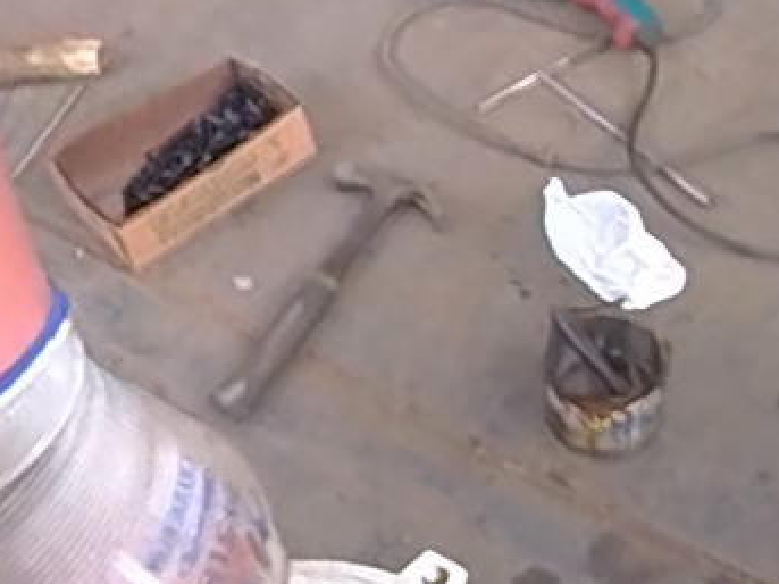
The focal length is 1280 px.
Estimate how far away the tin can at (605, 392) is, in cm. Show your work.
Endpoints: (605, 308), (605, 458)
Physical span ≈ 12.9 cm
Span in the image = 458 − 308 = 150 px
Depth = focal length × physical span / span in the image = 1280 × 12.9 / 150 = 110.1 cm
